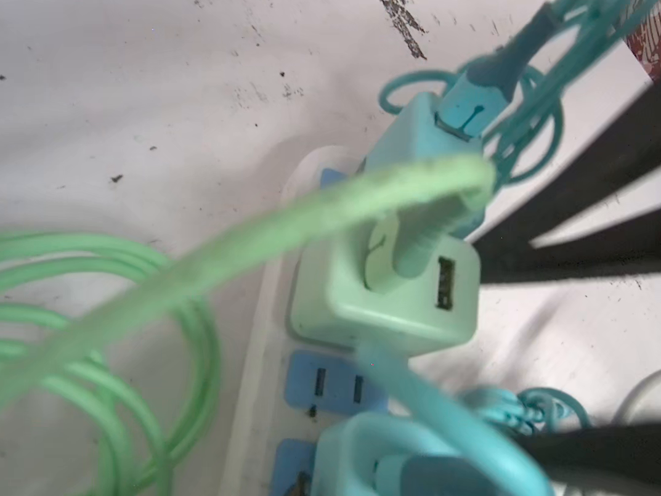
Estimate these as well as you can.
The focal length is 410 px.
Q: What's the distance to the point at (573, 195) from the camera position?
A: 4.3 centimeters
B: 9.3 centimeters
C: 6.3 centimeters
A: B: 9.3 centimeters
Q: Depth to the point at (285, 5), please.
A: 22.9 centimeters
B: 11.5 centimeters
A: A: 22.9 centimeters
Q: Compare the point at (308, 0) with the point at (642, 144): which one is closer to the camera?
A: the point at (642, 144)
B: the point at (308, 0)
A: A: the point at (642, 144)
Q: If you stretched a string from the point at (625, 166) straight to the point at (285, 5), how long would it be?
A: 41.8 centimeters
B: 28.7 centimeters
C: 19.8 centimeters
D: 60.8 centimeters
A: C: 19.8 centimeters
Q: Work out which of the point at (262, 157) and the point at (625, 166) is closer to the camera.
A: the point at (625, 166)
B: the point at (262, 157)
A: A: the point at (625, 166)
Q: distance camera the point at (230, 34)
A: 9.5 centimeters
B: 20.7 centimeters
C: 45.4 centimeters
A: B: 20.7 centimeters
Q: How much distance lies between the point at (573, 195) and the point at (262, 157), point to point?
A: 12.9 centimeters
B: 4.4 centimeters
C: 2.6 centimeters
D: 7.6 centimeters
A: A: 12.9 centimeters
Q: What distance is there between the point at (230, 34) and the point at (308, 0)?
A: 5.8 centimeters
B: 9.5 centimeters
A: A: 5.8 centimeters
